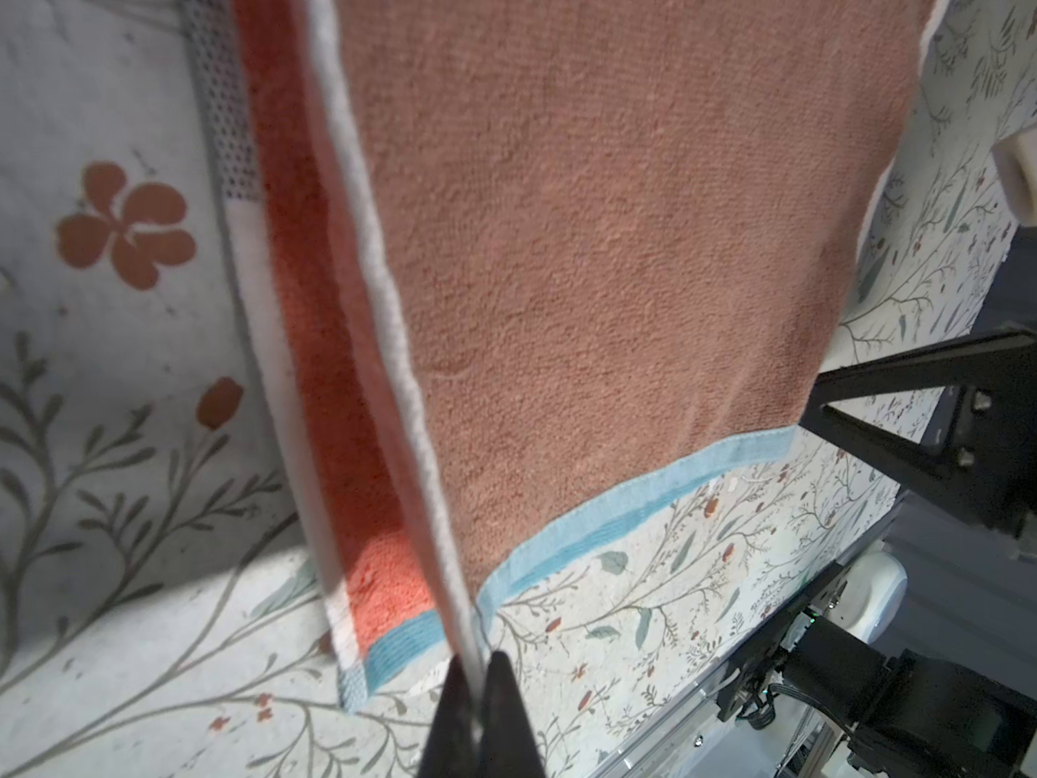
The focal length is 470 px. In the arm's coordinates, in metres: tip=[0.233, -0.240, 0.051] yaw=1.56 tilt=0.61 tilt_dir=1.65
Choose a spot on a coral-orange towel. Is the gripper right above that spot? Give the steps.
Coral-orange towel: pixel (571, 191)
Spot straight below the gripper: (393, 577)
Error right in the image ≈ 0.042 m
Error up in the image ≈ 0.085 m
Image right, in the arm's axes = (cos(yaw), sin(yaw)) = (cos(1.56), sin(1.56)) = (0.011, 1.000)
Image up, in the arm's axes = (-sin(yaw), cos(yaw)) = (-1.000, 0.011)
Move = error right × image right + error up × image up = 0.042 × (0.011, 1.000) + 0.085 × (-1.000, 0.011) = (-0.085, 0.043) m
New position = tip + move = (0.233, -0.240) + (-0.085, 0.043) = (0.148, -0.197) m
Distance to move = √((-0.085)² + 0.043²) = 0.095 m
Lined up (within 0.02 m)? 0.095 ≥ 0.02, so no
